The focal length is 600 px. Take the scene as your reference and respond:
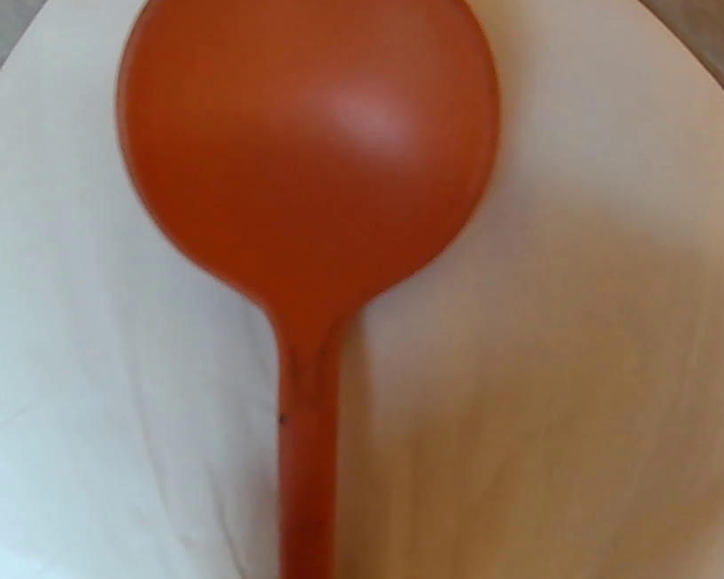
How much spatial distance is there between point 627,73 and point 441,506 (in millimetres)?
64

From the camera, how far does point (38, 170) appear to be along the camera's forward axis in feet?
0.265

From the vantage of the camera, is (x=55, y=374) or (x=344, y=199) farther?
(x=55, y=374)

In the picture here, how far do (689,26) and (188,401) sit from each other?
9.0 cm

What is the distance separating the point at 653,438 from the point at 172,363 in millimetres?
70

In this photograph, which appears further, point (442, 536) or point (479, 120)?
point (442, 536)

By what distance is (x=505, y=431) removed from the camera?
0.251ft

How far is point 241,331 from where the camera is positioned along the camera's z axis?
80 millimetres

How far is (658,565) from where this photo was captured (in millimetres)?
77

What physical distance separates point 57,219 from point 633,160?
8.2 cm

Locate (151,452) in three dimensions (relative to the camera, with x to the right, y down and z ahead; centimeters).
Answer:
(-3.2, 2.5, 8.5)

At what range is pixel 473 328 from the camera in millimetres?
75

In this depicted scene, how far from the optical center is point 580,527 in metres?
0.077

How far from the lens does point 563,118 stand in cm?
7.0

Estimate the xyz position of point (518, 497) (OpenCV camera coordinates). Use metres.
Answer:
(0.023, 0.029, 0.078)

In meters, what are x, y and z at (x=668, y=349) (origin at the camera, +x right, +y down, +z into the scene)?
(0.042, 0.007, 0.073)

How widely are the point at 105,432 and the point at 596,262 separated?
0.251 ft

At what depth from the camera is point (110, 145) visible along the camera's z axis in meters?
0.079

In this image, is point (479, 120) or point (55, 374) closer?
point (479, 120)

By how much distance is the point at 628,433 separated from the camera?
7.5cm

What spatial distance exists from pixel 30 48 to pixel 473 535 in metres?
0.102
